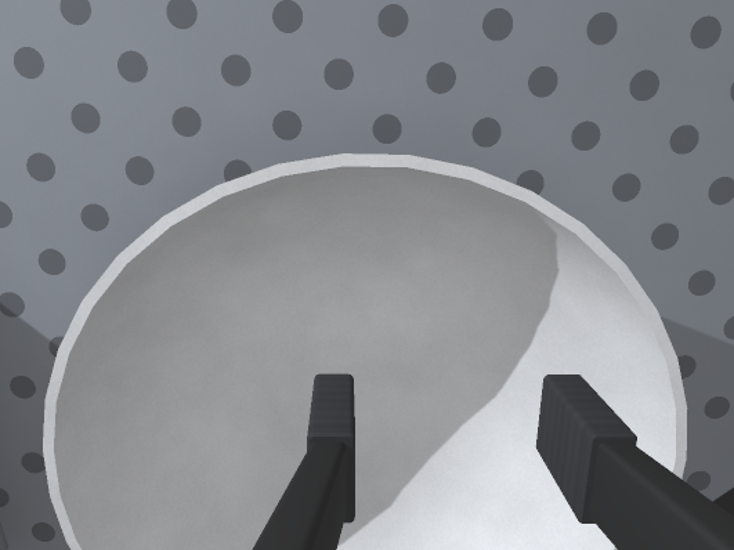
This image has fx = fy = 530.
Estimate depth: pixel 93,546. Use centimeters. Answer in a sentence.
The distance between the lens and pixel 93,546 is 15.8 cm.
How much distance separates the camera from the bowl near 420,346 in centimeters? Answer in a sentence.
From the lens, the bowl near 420,346 is about 19.1 cm away.
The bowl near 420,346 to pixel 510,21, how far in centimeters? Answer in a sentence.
The 3D distance between the bowl near 420,346 and pixel 510,21 comes to 11.1 cm.
